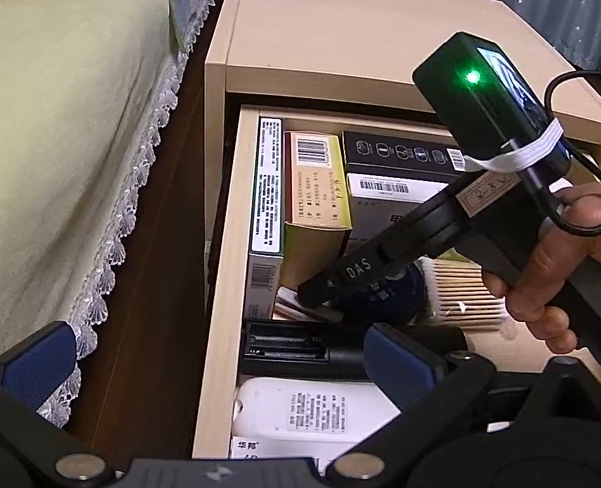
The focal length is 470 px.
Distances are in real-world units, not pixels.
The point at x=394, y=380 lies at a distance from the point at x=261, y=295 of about 17.8 centimeters.
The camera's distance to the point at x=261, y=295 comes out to 29.2 centimeters.
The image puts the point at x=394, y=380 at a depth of 12.0 centimeters.
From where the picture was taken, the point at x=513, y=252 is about 21.4 centimeters away.
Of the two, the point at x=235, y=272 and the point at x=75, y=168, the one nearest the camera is the point at x=235, y=272.
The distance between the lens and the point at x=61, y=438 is 6.4 centimeters.
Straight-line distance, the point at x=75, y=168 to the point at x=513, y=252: 40.8 centimeters.
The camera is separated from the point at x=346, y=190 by 34.0 centimeters.
